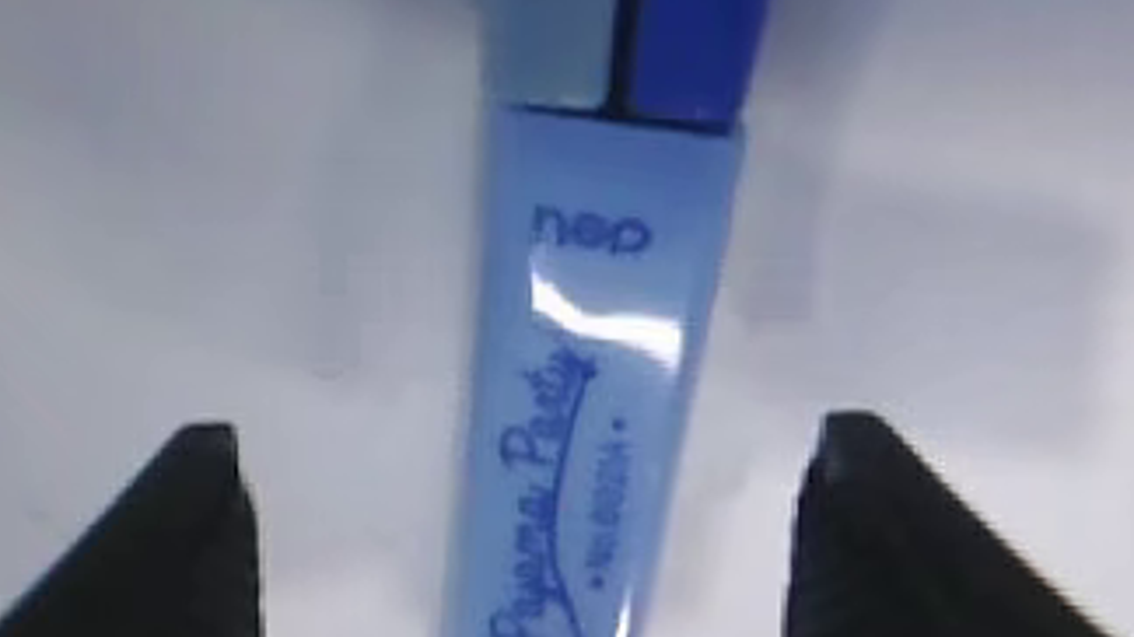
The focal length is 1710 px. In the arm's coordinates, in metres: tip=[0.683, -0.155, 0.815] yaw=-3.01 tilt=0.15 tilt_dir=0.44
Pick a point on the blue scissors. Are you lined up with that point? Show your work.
Blue scissors: at (631, 33)
Spot straight below the gripper: (532, 368)
Error right in the image ~ 0.007 m
Error up in the image ~ 0.026 m
Image right, in the arm's axes = (cos(yaw), sin(yaw)) = (cos(-3.01), sin(-3.01)) = (-0.991, -0.131)
Image up, in the arm's axes = (-sin(yaw), cos(yaw)) = (0.131, -0.991)
Move = error right * image right + error up * image up = 0.007 * (-0.991, -0.131) + 0.026 * (0.131, -0.991) = (-0.004, -0.027) m
Target = tip + move = (0.683, -0.155) + (-0.004, -0.027) = (0.679, -0.182) m
Length of the move = sqrt((-0.004)**2 + (-0.027)**2) = 0.027 m
Lined up (within 0.02 m)? 0.027 >= 0.02, so no
